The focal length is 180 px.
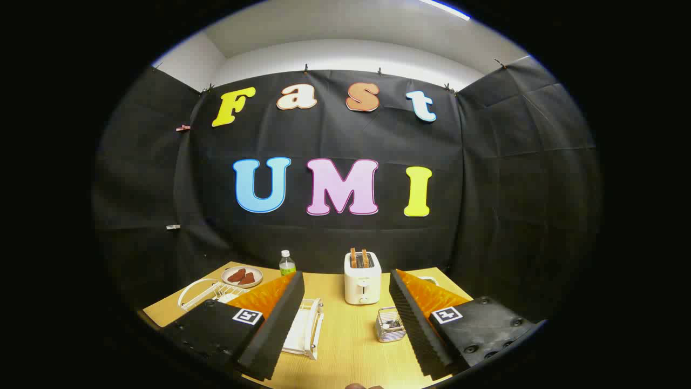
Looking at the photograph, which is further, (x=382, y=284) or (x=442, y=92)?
(x=442, y=92)

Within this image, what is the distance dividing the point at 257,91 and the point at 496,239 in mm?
1752

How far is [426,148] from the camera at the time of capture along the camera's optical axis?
92.3 cm

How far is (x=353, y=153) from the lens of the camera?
33.80 inches

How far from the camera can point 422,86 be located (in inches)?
36.70

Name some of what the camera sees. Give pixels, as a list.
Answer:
- wooden table [345,346]

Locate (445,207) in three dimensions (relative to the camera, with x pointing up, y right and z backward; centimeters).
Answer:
(-3.7, 56.7, -94.5)

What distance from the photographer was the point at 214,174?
740mm

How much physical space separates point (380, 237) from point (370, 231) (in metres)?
0.068

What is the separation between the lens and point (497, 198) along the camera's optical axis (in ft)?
2.467

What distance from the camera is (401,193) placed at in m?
0.896

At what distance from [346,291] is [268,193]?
61.1 centimetres

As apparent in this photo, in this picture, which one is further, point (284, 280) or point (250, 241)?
point (250, 241)

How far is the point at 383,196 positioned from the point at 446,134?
0.659m

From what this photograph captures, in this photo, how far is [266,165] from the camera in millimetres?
787

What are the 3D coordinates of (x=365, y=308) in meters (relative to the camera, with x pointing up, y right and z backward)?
(-0.428, 0.054, -0.509)

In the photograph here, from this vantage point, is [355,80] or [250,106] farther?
[355,80]

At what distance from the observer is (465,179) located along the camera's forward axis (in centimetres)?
95.4
